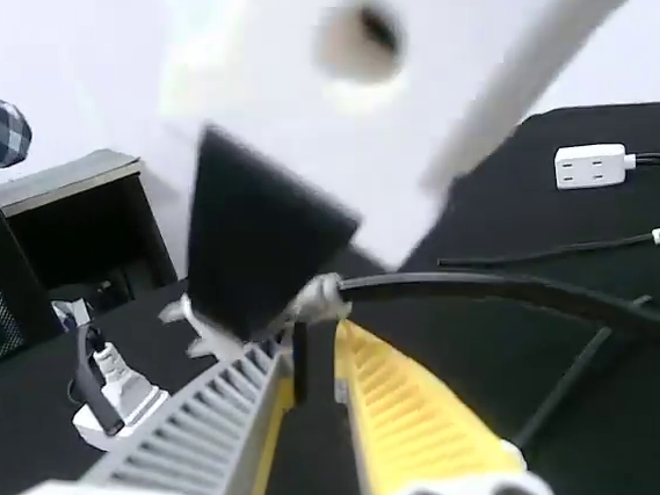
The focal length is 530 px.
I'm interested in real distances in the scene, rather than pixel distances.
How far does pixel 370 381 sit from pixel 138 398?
6.91 inches

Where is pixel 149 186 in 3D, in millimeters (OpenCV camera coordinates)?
(-520, -177, 1508)

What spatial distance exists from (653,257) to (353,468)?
0.215m

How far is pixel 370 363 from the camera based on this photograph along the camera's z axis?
0.116 meters

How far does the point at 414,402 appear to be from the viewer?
0.102 meters

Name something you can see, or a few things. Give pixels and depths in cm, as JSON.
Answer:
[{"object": "white wall", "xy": [59, 64], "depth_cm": 137.0}]

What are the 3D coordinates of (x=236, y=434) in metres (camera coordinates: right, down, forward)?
(-0.016, 0.032, 0.089)

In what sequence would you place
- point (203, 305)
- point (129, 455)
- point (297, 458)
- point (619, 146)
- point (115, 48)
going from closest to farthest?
point (129, 455) < point (203, 305) < point (297, 458) < point (619, 146) < point (115, 48)

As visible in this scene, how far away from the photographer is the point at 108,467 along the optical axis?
0.080 meters

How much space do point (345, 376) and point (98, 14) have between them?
146.3cm

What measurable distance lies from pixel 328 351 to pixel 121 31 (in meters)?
1.295

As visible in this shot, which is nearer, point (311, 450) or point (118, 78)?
point (311, 450)

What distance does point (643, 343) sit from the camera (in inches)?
10.12

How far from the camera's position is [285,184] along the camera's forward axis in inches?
2.88

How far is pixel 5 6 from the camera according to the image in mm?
1309

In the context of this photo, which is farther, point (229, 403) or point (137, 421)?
point (137, 421)

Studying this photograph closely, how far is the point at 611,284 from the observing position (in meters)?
0.297

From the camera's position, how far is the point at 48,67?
137.8 cm
